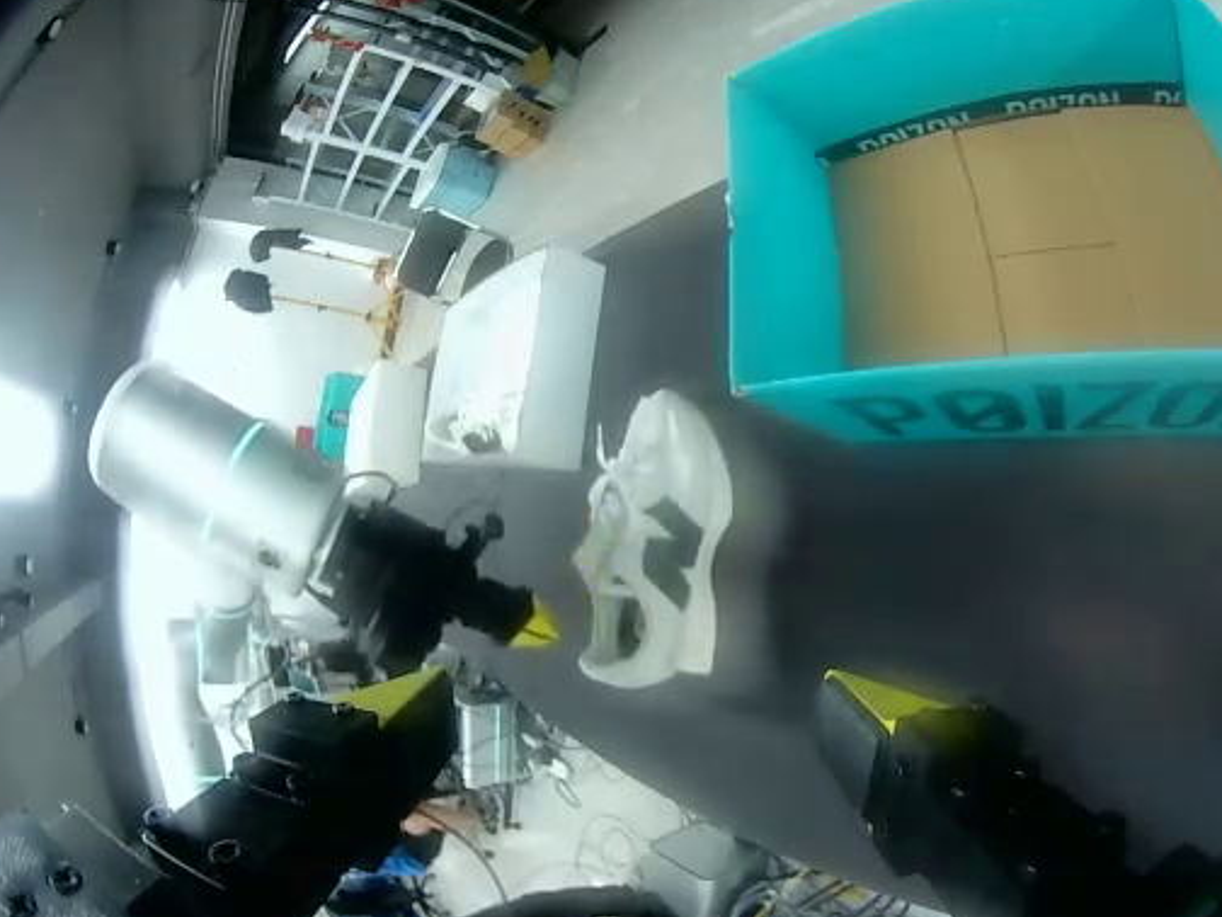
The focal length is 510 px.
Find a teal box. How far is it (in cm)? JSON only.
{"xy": [786, 331], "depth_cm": 33.2}
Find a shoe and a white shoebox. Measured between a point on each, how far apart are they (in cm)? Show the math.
Shoe: pixel (663, 500), depth ≈ 45.9 cm
White shoebox: pixel (539, 316), depth ≈ 60.7 cm
Gap across the image ≈ 27.1 cm
Depth gap = 60.7 − 45.9 = 14.8 cm
Straight-line distance = √(gap across the image² + depth gap²) = √(27.1² + 14.8²) = 30.9 cm
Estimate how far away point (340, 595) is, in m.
0.29
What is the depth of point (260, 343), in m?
3.35
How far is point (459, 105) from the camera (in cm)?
296.2
